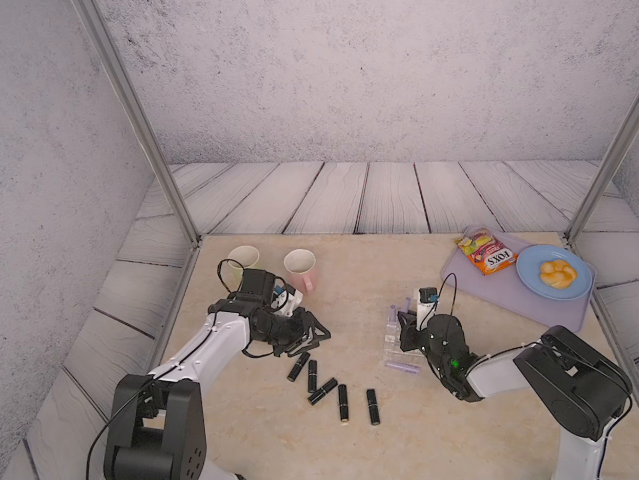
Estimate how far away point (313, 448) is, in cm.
84.1
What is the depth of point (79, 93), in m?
0.783
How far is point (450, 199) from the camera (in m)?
1.163
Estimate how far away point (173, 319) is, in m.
1.059
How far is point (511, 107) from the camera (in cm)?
96.5
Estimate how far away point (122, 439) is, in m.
0.448
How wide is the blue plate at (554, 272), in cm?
20.3
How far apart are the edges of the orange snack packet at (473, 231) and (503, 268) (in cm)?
14.1
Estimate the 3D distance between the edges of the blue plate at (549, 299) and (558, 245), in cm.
19.7
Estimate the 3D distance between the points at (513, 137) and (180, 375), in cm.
93.2
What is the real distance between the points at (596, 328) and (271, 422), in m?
0.827
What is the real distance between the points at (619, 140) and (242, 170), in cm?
97.9
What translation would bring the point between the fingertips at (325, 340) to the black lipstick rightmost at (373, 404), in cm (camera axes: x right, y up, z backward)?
10.5, -14.3, -1.8
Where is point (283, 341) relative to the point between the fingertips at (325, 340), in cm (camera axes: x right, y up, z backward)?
-7.2, 1.6, 9.0
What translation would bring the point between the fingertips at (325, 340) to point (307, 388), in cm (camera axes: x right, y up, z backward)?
-4.6, -11.8, -5.1
